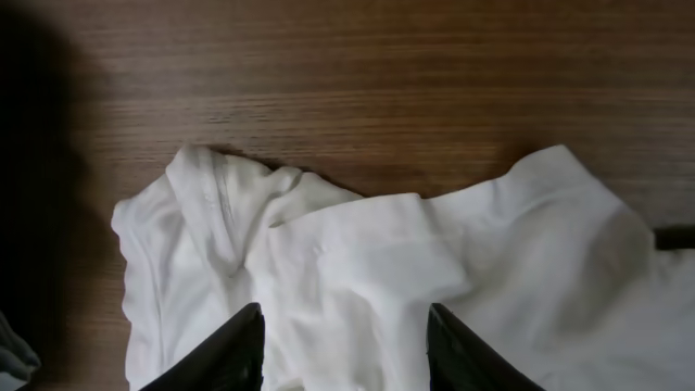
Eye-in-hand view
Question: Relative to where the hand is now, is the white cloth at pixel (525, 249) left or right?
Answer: right

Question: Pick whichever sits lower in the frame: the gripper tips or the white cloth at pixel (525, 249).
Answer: the gripper tips

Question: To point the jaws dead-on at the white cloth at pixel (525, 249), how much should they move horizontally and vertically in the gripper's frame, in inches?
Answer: right by 3.5 in and down by 1.1 in

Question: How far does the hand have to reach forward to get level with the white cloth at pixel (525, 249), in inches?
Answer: 3.0 in

